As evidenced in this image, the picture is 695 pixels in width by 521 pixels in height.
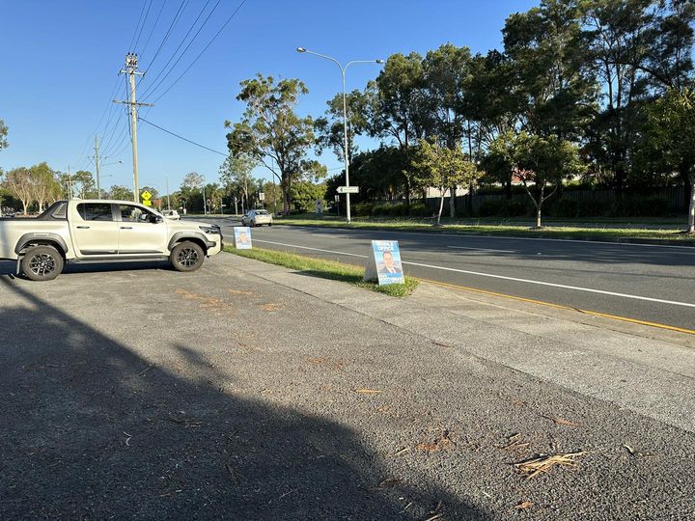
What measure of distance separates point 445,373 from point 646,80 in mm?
37949

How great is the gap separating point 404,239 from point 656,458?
66.4 ft

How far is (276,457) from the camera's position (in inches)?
129

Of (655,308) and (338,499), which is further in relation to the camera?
(655,308)

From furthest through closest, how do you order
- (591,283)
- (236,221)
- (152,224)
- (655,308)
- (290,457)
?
(236,221), (152,224), (591,283), (655,308), (290,457)

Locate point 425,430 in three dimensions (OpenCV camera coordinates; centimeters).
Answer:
(54, 119, 362)

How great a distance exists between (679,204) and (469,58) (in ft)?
70.7

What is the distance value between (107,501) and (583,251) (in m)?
15.9

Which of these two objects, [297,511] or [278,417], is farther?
[278,417]

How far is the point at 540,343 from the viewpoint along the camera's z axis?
5668 millimetres

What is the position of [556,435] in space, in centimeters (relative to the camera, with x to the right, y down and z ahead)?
(141, 118, 351)

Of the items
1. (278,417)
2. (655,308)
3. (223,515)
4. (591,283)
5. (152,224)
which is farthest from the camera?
(152,224)

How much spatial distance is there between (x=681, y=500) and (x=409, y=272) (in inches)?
400

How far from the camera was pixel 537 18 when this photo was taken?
38312mm

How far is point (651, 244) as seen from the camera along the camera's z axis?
57.5 feet

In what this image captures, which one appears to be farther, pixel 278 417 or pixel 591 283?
pixel 591 283

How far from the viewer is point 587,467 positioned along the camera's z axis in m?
3.11

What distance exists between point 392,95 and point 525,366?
48.7 m

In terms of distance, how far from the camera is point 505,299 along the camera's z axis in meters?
9.10

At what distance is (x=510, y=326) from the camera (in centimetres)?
654

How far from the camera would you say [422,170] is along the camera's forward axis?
33719mm

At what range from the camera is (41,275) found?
36.1ft

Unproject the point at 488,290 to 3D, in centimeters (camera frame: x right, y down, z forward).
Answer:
(276, 59, 1014)
